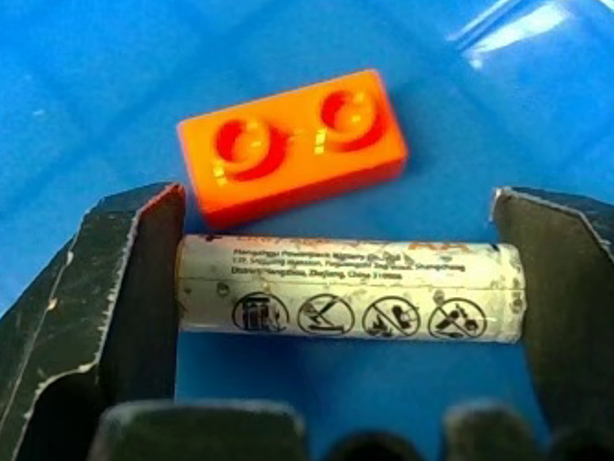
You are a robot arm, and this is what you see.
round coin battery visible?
No

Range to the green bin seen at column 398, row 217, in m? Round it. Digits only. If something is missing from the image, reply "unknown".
unknown

How far apart are the adjacent orange brick seen at column 293, row 146 and the surface at column 157, row 223 in real space, point to point, in m? Round it. Digits only. If something is missing from the image, reply "unknown".
0.02

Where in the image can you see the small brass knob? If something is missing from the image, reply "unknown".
unknown

The battery seen at column 352, row 289 from the surface at column 401, row 146, distance, in m? Round it. Digits only. If something is missing from the image, reply "unknown".
0.02

